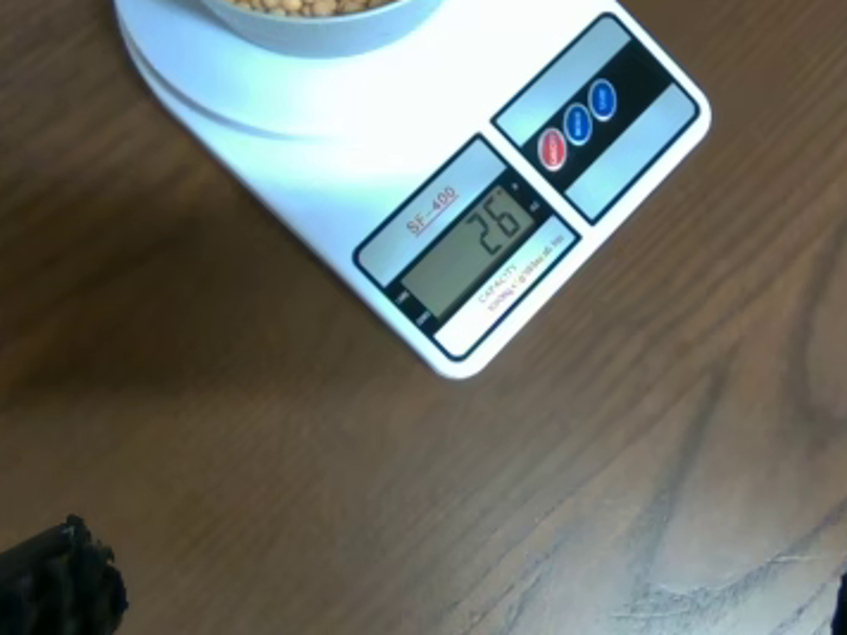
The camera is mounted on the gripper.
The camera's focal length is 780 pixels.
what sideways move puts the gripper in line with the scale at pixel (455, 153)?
1.0 cm to the left

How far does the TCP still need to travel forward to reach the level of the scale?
20.9 cm

